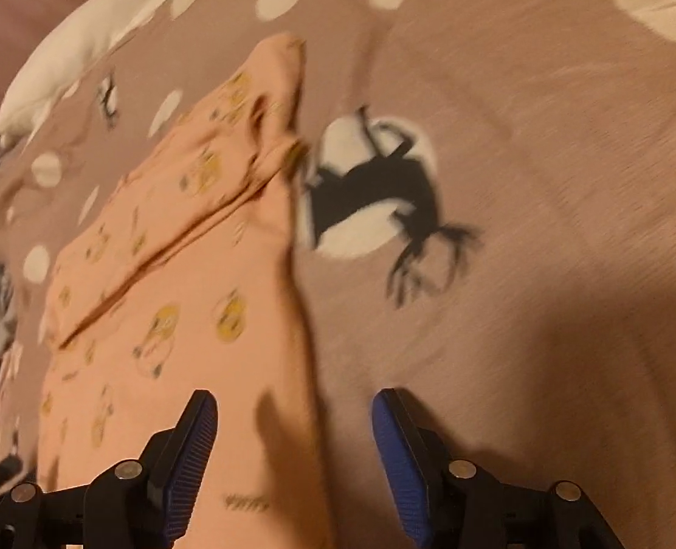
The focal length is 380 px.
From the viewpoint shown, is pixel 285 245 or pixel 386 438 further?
pixel 285 245

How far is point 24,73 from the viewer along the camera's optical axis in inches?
18.78

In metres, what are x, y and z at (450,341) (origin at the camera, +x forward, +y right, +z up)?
(0.103, 0.032, -0.019)

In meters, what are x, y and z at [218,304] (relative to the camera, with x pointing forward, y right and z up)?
(0.171, -0.057, -0.014)

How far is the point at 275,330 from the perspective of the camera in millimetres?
141

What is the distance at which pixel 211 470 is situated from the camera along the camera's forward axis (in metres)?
0.131

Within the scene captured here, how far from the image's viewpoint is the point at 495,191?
11.4 centimetres

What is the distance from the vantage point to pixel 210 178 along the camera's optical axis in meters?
0.228

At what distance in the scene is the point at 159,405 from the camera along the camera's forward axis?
0.170m

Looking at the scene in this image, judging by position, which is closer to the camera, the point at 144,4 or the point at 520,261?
the point at 520,261

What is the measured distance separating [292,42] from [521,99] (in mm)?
182

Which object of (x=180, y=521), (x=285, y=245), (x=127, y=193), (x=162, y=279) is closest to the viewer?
(x=180, y=521)

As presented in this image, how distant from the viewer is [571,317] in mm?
86

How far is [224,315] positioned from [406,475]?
4.53 inches

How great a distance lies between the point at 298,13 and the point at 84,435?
39.8cm

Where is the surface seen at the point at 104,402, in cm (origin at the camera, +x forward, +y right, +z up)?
(21.1, -16.0, -8.7)

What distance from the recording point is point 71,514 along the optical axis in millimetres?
54

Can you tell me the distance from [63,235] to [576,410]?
2.189 ft

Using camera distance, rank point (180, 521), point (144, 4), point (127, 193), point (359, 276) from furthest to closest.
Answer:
point (144, 4)
point (127, 193)
point (359, 276)
point (180, 521)

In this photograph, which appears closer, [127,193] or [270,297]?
[270,297]

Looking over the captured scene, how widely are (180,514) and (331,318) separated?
0.265 ft

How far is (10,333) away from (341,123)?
0.736 metres

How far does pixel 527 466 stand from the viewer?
77 millimetres
